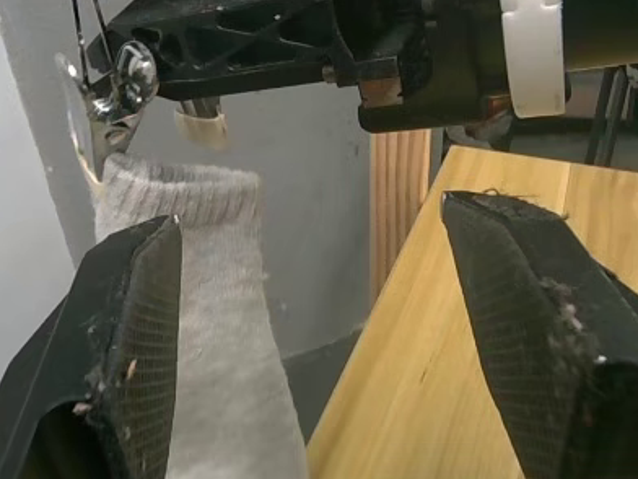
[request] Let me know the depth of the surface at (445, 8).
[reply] 13 cm
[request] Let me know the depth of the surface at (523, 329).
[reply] 8 cm
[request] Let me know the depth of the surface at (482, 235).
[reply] 9 cm
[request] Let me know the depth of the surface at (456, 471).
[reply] 34 cm
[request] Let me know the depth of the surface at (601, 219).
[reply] 49 cm
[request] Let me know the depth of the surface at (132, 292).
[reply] 7 cm
